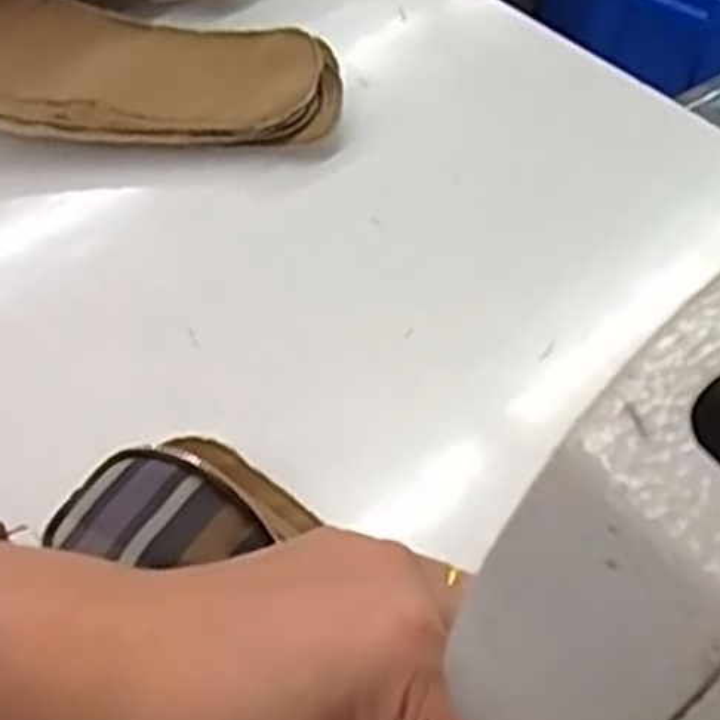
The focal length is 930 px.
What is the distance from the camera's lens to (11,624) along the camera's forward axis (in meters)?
0.25

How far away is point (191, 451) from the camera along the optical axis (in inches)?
13.64

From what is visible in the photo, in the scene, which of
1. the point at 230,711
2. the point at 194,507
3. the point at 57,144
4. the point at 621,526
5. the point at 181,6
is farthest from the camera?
the point at 181,6

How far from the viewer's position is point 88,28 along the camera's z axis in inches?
18.89

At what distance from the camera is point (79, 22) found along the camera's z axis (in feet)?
1.58

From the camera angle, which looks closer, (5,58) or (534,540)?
(534,540)

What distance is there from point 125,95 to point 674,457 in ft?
1.36

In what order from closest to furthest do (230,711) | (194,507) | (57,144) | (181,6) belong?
(230,711), (194,507), (57,144), (181,6)

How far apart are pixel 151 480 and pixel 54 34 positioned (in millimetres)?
270

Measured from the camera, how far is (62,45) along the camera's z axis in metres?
0.47

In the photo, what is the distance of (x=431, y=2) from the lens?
557 millimetres

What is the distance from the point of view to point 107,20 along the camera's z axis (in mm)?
484

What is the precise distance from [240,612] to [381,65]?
362mm

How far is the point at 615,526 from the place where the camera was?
0.364ft

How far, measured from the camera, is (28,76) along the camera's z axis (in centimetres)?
46.1

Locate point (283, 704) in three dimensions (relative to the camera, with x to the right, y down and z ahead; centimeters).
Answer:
(-1.9, 8.7, 23.8)

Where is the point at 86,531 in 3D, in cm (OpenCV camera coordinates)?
(-9.2, 5.7, 31.2)

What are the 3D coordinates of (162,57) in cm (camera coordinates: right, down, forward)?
(-10.3, -15.8, 47.7)

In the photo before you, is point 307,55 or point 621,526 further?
point 307,55

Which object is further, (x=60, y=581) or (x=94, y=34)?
(x=94, y=34)

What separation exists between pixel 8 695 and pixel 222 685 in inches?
2.29

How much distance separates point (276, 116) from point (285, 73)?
3.1cm

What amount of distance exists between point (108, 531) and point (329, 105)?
9.96 inches
